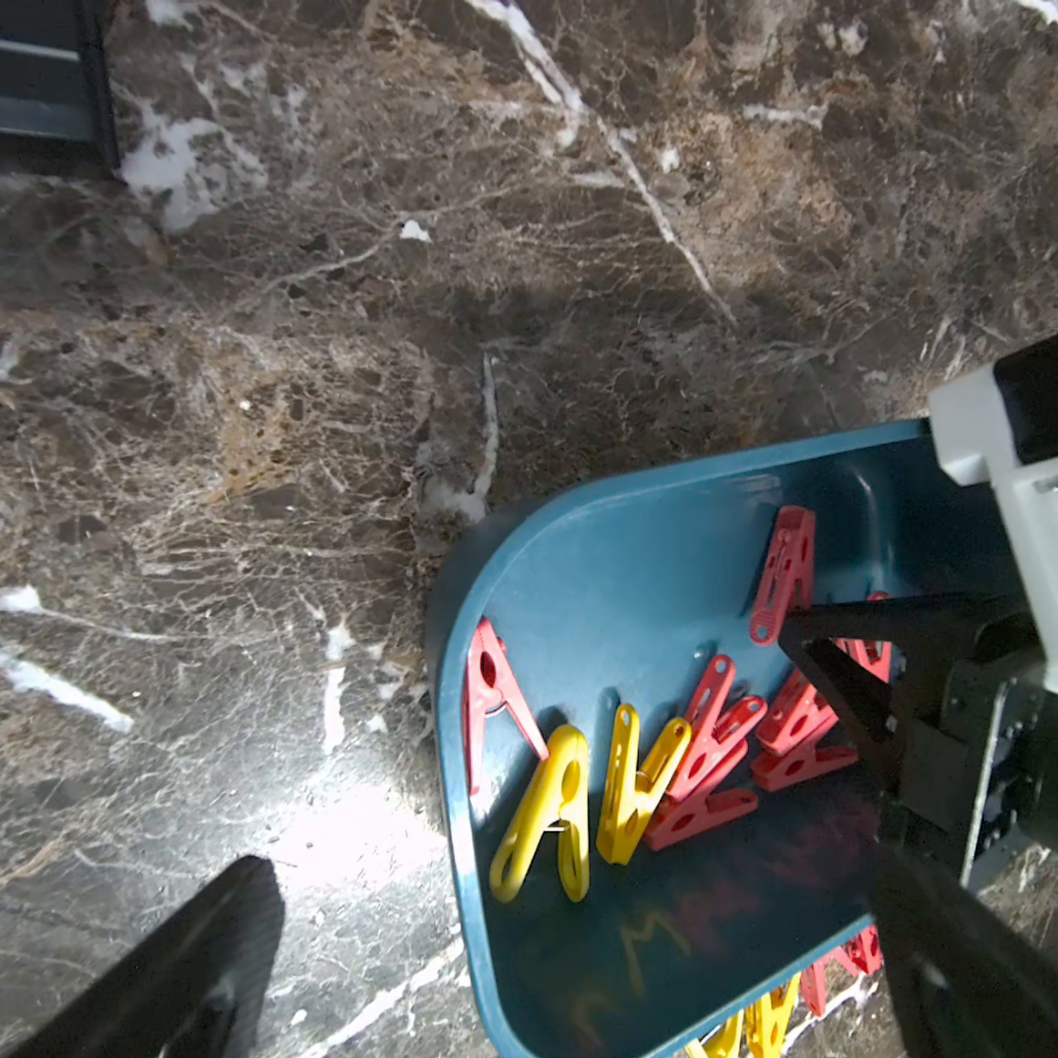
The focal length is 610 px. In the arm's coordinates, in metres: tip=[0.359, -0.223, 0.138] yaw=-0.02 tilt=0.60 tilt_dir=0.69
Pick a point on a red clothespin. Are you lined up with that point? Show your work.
Red clothespin: pixel (782, 579)
Spot straight below the gripper: (465, 745)
Gap right in the picture ≈ 0.159 m
Gap up in the picture ≈ 0.016 m
Picture right, in the arm's axes = (cos(yaw), sin(yaw)) = (cos(-0.02), sin(-0.02)) = (1.000, -0.020)
Picture up, in the arm's axes = (-sin(yaw), cos(yaw)) = (0.020, 1.000)
Move = gap right × picture right + gap up × picture up = 0.159 × (1.000, -0.020) + 0.016 × (0.020, 1.000) = (0.159, 0.013) m
Target = tip + move = (0.359, -0.223) + (0.159, 0.013) = (0.518, -0.210) m
Distance to move = √(0.159² + 0.013²) = 0.160 m
Lined up (within 0.02 m)? 0.160 ≥ 0.02, so no
